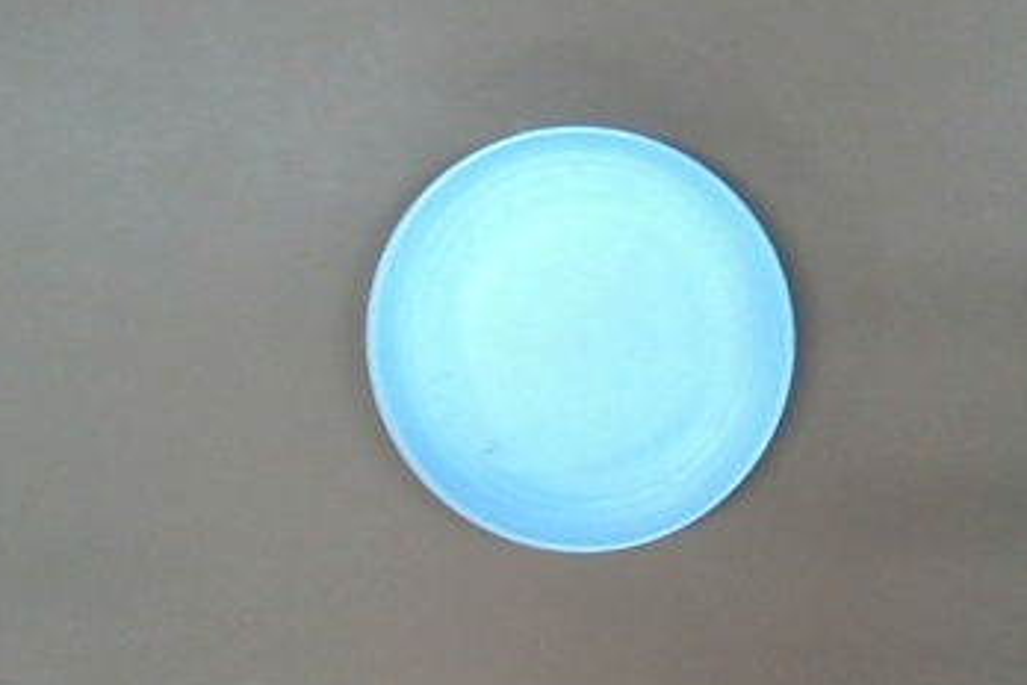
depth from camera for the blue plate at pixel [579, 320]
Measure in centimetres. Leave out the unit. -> 55.0
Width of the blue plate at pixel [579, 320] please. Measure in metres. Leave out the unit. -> 0.199
